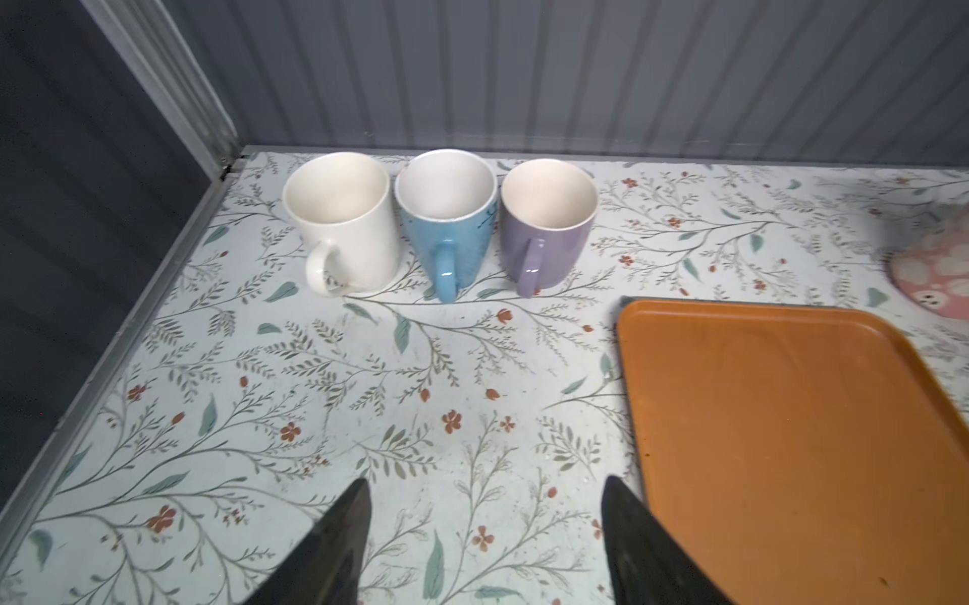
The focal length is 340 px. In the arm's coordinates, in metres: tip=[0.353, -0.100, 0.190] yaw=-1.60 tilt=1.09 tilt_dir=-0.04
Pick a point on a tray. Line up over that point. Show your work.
Tray: at (802, 435)
Going straight down, the gripper lands at: (478, 539)
Error right in the picture ≈ 0.261 m
Error up in the picture ≈ 0.063 m
Picture right, in the arm's axes = (cos(yaw), sin(yaw)) = (cos(-1.60), sin(-1.60)) = (-0.029, -1.000)
Picture up, in the arm's axes = (-sin(yaw), cos(yaw)) = (1.000, -0.029)
Move = error right × picture right + error up × picture up = 0.261 × (-0.029, -1.000) + 0.063 × (1.000, -0.029) = (0.055, -0.263) m
Goal = tip + move = (0.353, -0.100) + (0.055, -0.263) = (0.408, -0.363) m
Length of the move = √(0.055² + (-0.263)²) = 0.269 m
Already lined up (within 0.02 m)? 0.269 ≥ 0.02, so no
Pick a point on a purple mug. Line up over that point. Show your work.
Purple mug: at (550, 198)
Going straight down, the gripper lands at: (478, 539)
Error right in the picture ≈ 0.070 m
Error up in the picture ≈ 0.261 m
Picture right, in the arm's axes = (cos(yaw), sin(yaw)) = (cos(-1.60), sin(-1.60)) = (-0.029, -1.000)
Picture up, in the arm's axes = (-sin(yaw), cos(yaw)) = (1.000, -0.029)
Move = error right × picture right + error up × picture up = 0.070 × (-0.029, -1.000) + 0.261 × (1.000, -0.029) = (0.259, -0.078) m
Goal = tip + move = (0.353, -0.100) + (0.259, -0.078) = (0.612, -0.178) m
Length of the move = √(0.259² + (-0.078)²) = 0.270 m
Already lined up (within 0.02 m)? 0.270 ≥ 0.02, so no
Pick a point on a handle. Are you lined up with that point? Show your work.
Handle: at (536, 244)
Going straight down, the gripper lands at: (478, 539)
Error right in the picture ≈ 0.048 m
Error up in the picture ≈ 0.185 m
Picture right, in the arm's axes = (cos(yaw), sin(yaw)) = (cos(-1.60), sin(-1.60)) = (-0.029, -1.000)
Picture up, in the arm's axes = (-sin(yaw), cos(yaw)) = (1.000, -0.029)
Move = error right × picture right + error up × picture up = 0.048 × (-0.029, -1.000) + 0.185 × (1.000, -0.029) = (0.184, -0.053) m
Goal = tip + move = (0.353, -0.100) + (0.184, -0.053) = (0.537, -0.153) m
Length of the move = √(0.184² + (-0.053)²) = 0.191 m
Lined up (within 0.02 m)? 0.191 ≥ 0.02, so no
